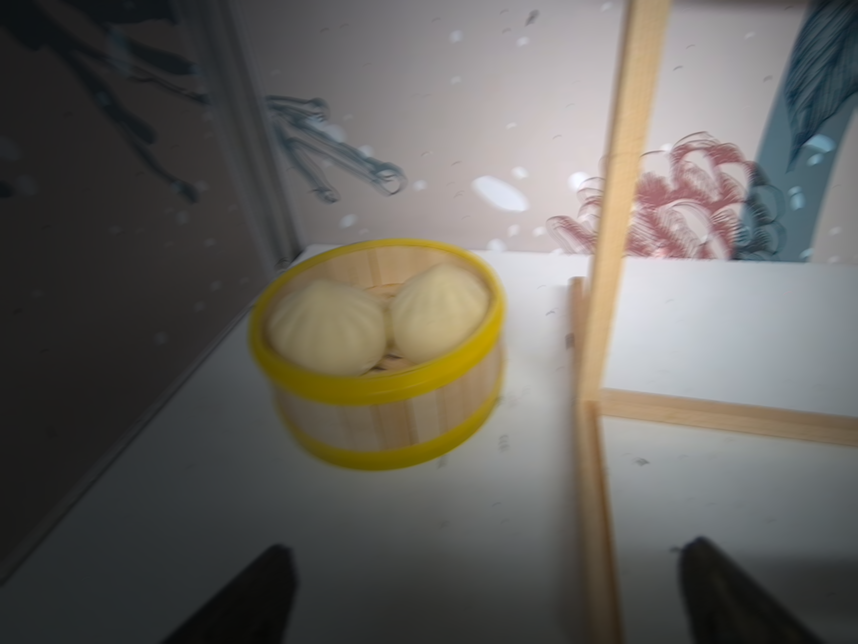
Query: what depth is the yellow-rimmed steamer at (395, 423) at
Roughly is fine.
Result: 22 centimetres
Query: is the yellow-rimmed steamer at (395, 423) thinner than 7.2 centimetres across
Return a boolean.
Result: false
